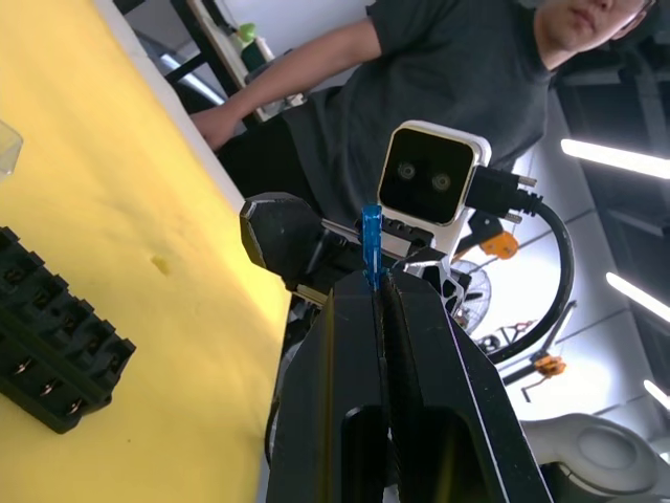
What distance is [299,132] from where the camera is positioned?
0.857 m

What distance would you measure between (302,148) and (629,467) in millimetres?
732

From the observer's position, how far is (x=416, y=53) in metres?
0.866

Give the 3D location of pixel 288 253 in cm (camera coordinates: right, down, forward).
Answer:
(-2.2, 0.2, 19.7)

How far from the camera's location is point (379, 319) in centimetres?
7.2

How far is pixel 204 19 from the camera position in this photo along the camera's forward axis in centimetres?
117.2

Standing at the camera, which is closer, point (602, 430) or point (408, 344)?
point (408, 344)

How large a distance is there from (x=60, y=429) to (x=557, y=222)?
247 mm

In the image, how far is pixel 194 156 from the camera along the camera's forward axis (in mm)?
585

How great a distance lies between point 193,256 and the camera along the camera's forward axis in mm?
405

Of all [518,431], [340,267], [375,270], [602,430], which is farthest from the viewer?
[602,430]

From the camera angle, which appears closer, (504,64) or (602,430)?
(602,430)

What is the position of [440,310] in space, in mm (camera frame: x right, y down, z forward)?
(19, 11, 73)

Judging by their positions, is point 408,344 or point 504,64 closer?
point 408,344

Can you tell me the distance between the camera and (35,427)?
18.5 centimetres

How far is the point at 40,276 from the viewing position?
0.184 metres

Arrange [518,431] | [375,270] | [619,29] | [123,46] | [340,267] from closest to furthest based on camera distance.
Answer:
[518,431] < [375,270] < [340,267] < [123,46] < [619,29]

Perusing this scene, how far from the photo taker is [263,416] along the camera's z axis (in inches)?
14.19

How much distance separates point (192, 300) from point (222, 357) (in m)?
0.057

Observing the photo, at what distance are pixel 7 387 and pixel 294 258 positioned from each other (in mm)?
136

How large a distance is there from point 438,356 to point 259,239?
120 mm

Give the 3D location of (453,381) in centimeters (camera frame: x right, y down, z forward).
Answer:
(1.8, 2.0, 6.1)

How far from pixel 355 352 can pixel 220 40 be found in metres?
1.373
